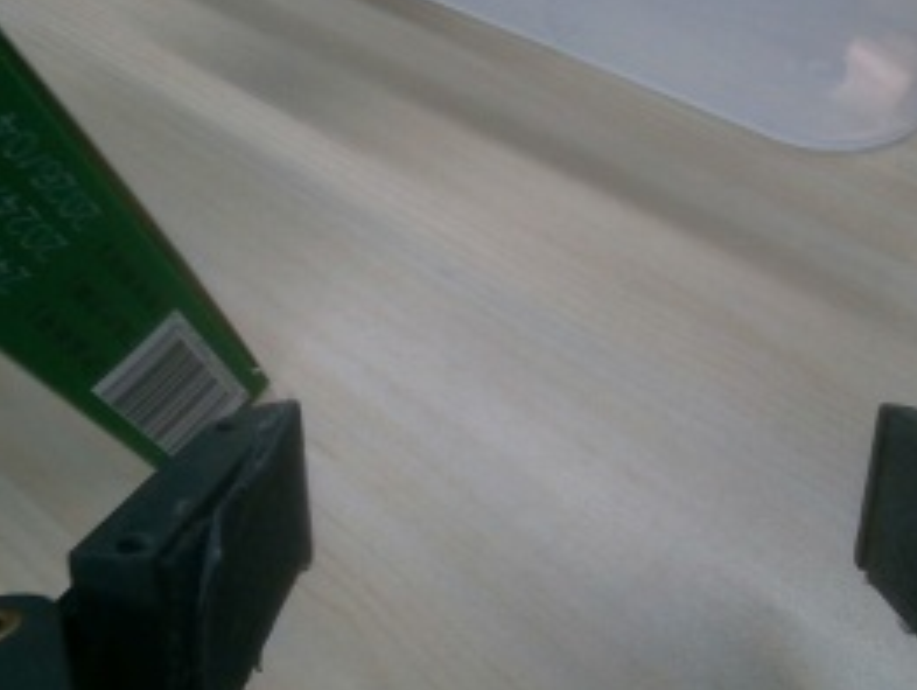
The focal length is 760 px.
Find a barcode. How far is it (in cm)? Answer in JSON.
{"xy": [173, 387], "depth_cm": 13.6}
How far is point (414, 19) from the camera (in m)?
0.22
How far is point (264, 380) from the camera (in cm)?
15.8
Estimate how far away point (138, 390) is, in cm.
13.0
